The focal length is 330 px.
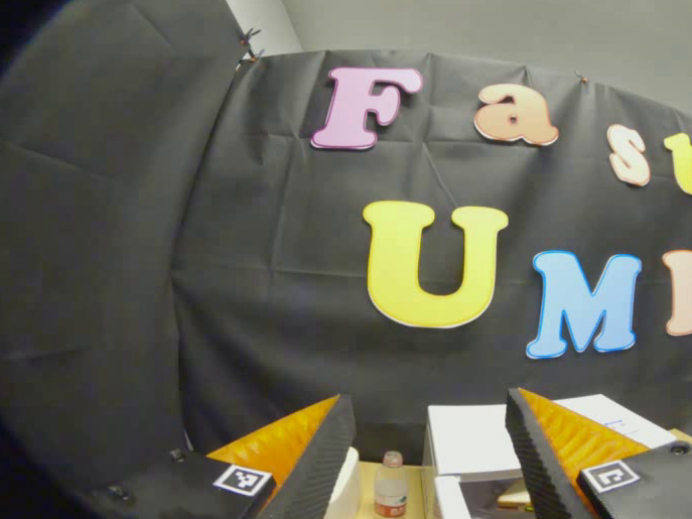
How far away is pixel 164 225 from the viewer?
77.3cm

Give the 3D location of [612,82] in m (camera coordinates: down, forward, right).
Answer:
(-1.634, 1.489, 1.968)

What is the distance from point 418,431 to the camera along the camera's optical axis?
0.692 m

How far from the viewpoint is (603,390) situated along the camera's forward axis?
0.602 m

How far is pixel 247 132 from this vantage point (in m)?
0.877

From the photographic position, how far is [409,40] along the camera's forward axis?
1923 mm

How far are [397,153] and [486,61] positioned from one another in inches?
21.64

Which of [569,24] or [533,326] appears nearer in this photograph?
[533,326]

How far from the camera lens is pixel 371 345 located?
0.732 m

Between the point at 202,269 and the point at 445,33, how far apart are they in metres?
2.370

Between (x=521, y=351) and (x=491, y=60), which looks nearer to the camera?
(x=521, y=351)

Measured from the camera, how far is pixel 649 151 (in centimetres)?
66.5

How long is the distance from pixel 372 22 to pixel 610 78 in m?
1.951

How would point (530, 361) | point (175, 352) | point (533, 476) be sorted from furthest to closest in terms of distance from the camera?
point (175, 352), point (530, 361), point (533, 476)

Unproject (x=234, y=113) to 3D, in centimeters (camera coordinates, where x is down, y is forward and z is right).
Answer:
(-50.5, 88.3, -38.4)

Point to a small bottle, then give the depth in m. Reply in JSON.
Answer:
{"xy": [391, 488], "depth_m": 0.418}

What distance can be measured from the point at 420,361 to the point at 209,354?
1.856ft

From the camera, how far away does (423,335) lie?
0.714 metres

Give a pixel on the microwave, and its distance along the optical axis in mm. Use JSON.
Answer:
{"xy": [474, 437], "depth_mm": 448}
